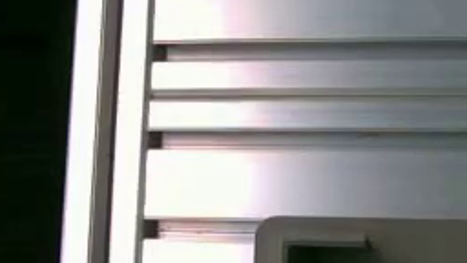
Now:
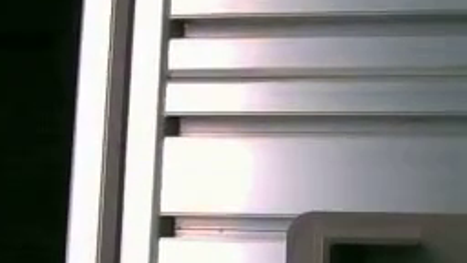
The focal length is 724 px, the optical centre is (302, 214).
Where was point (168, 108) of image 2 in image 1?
[151, 124]
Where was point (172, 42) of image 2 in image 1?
[155, 65]
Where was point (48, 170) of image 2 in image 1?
[44, 168]
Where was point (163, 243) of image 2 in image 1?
[147, 244]
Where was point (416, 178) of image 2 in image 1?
[370, 186]
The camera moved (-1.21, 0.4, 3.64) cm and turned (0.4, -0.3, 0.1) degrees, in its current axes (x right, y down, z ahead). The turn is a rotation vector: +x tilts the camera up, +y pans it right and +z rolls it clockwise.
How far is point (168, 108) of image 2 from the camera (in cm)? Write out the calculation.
In image 1: (151, 124)
Lens distortion: small
Without the rotation = (151, 124) rotated by (-0.4, 0.3, -0.1) degrees = (155, 129)
Shift in y = 129 - 108 = 21 px
Pixels from centre = 129 - 214 = -85 px
Depth = (focal length · move down - pixels from centre · move ahead) / shift = (724 · 0.4 - (-85) · 3.64) / 21 = (289.6 - (-309.4)) / 21 = 599 / 21 = 28.5 cm
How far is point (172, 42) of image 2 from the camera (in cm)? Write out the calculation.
In image 1: (155, 65)
Lens distortion: small
Without the rotation = (155, 65) rotated by (-0.4, 0.3, -0.1) degrees = (159, 71)
Shift in y = 71 - 42 = 29 px
Pixels from centre = 71 - 214 = -143 px
Depth = (focal length · move down - pixels from centre · move ahead) / shift = (724 · 0.4 - (-143) · 3.64) / 29 = (289.6 - (-520.52)) / 29 = 810.12 / 29 = 27.9 cm
